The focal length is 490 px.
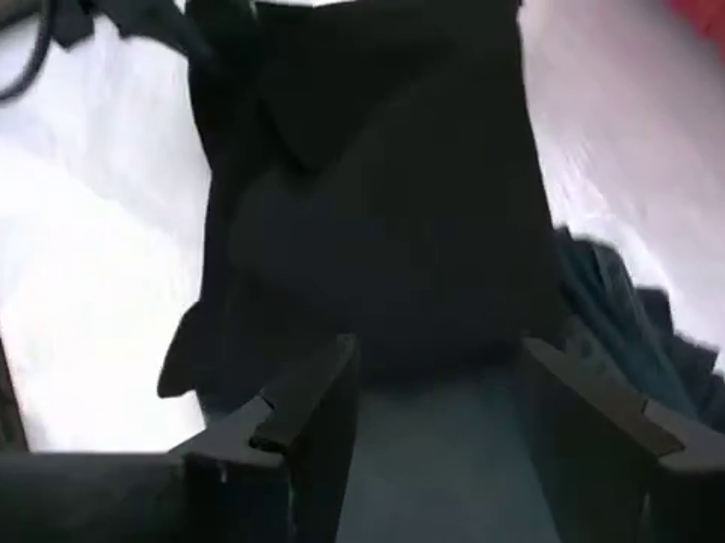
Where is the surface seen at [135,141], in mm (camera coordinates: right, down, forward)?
(-212, -122, 466)

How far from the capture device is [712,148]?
1.270ft

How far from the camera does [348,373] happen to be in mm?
91

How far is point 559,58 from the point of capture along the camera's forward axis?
0.43 meters

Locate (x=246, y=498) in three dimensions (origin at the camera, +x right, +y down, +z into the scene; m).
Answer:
(-0.011, 0.022, 0.047)

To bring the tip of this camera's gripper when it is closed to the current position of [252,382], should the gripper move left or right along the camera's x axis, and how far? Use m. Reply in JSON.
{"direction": "left", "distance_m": 0.085}

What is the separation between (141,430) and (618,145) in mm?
454

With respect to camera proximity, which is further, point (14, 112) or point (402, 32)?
point (14, 112)

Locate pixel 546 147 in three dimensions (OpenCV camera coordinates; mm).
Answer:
(157, -107, 411)

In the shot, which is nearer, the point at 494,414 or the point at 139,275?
the point at 494,414

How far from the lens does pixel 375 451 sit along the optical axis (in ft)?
1.01

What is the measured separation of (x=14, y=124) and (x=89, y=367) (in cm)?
26.2

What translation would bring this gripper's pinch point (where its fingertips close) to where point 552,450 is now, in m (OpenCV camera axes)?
(0.017, 0.012, -0.025)

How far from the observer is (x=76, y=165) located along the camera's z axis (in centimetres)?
46.8

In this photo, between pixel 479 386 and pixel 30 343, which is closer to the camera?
pixel 479 386

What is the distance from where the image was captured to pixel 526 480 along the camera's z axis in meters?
0.29

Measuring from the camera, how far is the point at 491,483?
0.30 metres

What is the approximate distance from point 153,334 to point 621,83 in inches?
17.90

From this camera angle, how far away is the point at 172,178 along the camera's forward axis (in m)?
0.45

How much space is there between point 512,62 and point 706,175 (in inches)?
7.39

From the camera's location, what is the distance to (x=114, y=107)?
1.574 feet

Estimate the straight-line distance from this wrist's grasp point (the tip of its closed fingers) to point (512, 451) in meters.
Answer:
0.23

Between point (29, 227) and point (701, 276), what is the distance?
57.4 centimetres

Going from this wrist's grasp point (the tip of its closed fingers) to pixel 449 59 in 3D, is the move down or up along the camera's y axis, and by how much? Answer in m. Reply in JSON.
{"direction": "up", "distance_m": 0.173}

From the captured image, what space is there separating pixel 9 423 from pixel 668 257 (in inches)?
21.43
